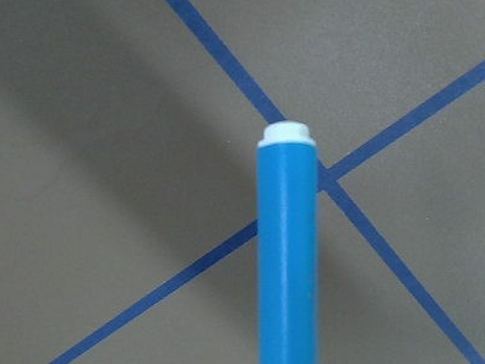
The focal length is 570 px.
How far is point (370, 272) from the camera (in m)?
0.405
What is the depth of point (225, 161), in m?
0.363
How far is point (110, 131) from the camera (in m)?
0.357
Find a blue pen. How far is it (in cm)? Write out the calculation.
Position in the image: (287, 148)
Endpoints: (259, 337), (314, 336)
Span in pixels = sqrt((314 - 259)^2 + (337 - 336)^2) = 55 px
True span ≈ 1.3 cm
Distance from the camera = focal length * true span / span in pixels = 570 * 1.3 / 55 = 13.5 cm
